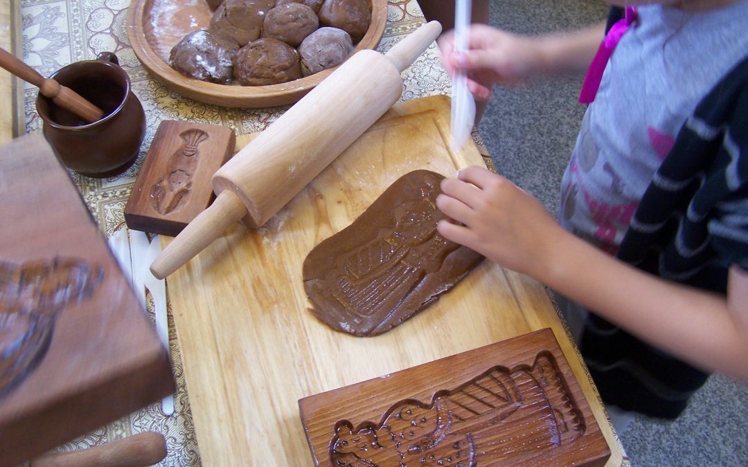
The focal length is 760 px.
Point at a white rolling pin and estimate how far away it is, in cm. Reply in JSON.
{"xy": [298, 144], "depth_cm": 78.1}
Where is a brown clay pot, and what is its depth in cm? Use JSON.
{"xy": [102, 133], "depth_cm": 77.0}
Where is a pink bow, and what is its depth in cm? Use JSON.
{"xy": [604, 56], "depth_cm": 73.5}
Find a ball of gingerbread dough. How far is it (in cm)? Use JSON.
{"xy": [266, 63], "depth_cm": 87.1}
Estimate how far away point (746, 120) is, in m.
0.56
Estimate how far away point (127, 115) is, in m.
0.79
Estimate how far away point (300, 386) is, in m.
0.70
